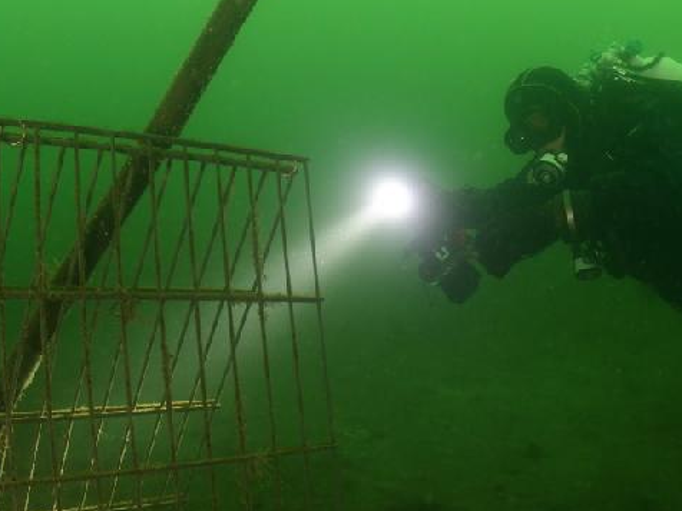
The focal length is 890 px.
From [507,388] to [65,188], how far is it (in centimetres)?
1100

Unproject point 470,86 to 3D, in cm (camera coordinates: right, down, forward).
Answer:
(654, -848, 4745)

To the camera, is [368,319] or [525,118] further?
[368,319]

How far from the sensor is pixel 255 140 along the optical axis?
35.1 m

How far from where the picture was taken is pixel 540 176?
5.20 metres

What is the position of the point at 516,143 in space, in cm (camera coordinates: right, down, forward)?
(100, -62, 529)

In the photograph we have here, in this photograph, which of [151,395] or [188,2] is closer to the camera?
[151,395]

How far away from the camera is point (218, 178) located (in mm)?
3130

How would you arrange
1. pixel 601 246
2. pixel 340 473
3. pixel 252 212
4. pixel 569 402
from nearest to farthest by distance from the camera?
pixel 252 212 → pixel 601 246 → pixel 340 473 → pixel 569 402

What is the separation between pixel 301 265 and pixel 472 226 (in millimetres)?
9697

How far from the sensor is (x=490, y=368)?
9478 millimetres

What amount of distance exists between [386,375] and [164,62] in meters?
40.9

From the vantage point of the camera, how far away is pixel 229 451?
25.5 ft

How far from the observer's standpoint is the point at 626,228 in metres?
4.95

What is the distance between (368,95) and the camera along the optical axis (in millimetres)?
46597

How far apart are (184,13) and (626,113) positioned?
4879 cm

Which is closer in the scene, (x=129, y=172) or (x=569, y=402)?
(x=129, y=172)

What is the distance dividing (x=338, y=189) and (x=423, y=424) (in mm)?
22891

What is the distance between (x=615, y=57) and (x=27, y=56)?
167 ft

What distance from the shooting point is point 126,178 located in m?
3.43

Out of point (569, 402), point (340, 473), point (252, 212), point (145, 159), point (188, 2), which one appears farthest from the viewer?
point (188, 2)

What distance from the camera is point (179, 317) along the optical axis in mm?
12071

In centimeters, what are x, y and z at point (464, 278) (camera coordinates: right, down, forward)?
(69, 14, 507)
